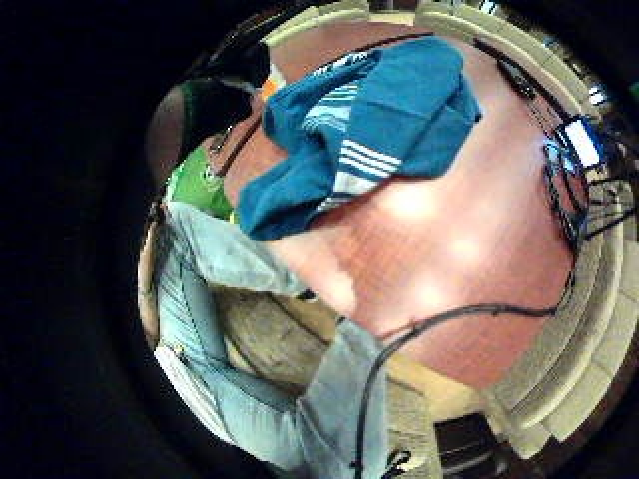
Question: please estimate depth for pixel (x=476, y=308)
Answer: From the viewpoint of this photo, pixel (x=476, y=308) is 6.2 in away.

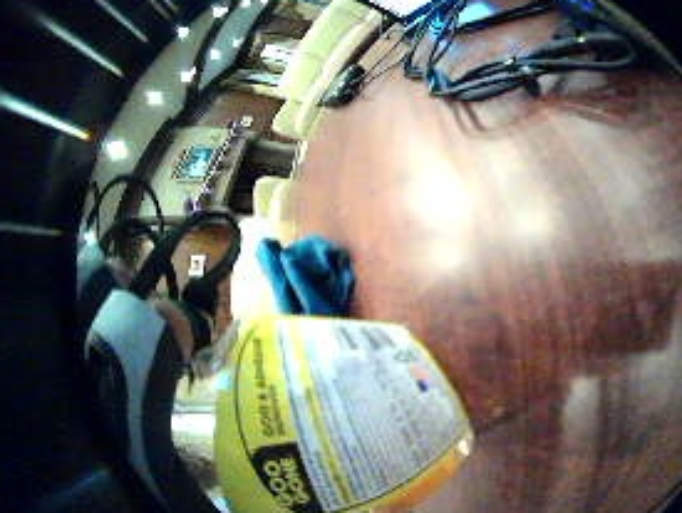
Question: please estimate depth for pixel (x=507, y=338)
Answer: From the viewpoint of this photo, pixel (x=507, y=338) is 2.5 in away.

